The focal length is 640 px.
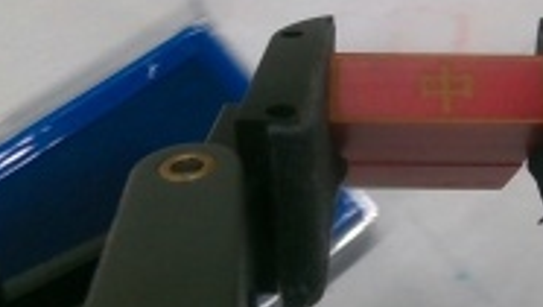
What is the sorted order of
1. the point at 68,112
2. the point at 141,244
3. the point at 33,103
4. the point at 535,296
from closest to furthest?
the point at 141,244
the point at 535,296
the point at 68,112
the point at 33,103

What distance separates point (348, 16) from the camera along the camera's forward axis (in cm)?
22.4

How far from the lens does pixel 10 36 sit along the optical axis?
0.235 metres

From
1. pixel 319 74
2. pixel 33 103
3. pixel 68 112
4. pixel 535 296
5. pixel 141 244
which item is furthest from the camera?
pixel 33 103

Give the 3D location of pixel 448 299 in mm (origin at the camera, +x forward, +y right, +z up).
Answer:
(179, 51, -43)

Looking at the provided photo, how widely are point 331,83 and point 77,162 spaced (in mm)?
117

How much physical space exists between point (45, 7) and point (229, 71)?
81 mm

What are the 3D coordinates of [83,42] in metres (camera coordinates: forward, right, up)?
(0.231, -0.063, 0.038)

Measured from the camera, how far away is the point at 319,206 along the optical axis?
8.7 centimetres

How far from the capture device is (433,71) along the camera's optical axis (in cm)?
9.7

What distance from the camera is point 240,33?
0.741 ft

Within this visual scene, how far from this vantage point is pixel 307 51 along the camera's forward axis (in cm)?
9.9

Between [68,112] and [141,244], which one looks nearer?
[141,244]

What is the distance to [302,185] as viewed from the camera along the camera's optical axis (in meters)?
0.084

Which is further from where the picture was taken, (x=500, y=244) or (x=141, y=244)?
(x=500, y=244)

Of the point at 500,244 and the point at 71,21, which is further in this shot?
the point at 71,21

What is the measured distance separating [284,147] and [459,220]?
0.123 m

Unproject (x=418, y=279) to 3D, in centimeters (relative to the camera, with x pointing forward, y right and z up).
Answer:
(18.3, 4.3, -3.7)

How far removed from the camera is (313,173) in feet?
0.275

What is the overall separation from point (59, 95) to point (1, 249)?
2.27 inches

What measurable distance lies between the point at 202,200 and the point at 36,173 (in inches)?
5.25

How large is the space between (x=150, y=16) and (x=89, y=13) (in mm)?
21

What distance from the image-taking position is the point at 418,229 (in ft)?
0.621
